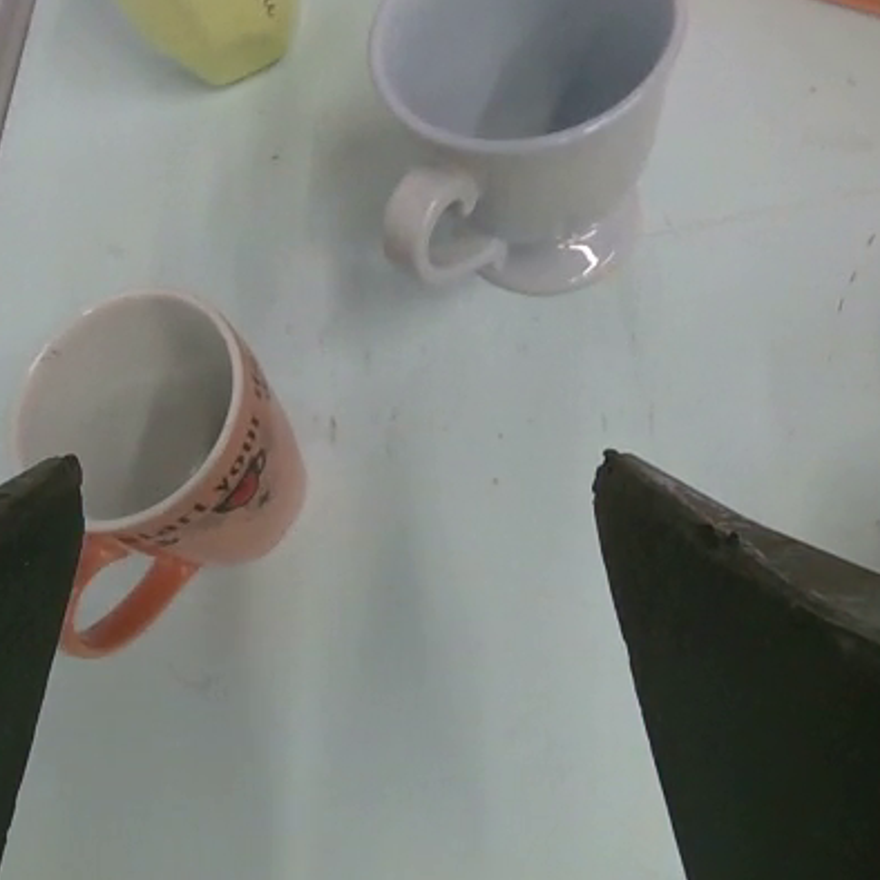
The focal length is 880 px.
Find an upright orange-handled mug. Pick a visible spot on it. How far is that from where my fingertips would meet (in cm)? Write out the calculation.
Where the fingertips would meet: at (332, 473), depth: about 14.9 cm
Upright orange-handled mug: at (152, 425), depth: about 26.7 cm
Ahead = object depth - fingertip depth = 26.7 - 14.9 = 11.8 cm
Right of the fingertips: about -5.6 cm
Down from the fingertips: about 0.0 cm
Distance = sqrt(ahead^2 + right^2 + down^2) = sqrt(11.8^2 + (-5.6)^2 + 0.0^2) = 13.1 cm
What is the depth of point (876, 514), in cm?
24.4
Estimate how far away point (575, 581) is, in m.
0.26
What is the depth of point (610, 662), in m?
0.25
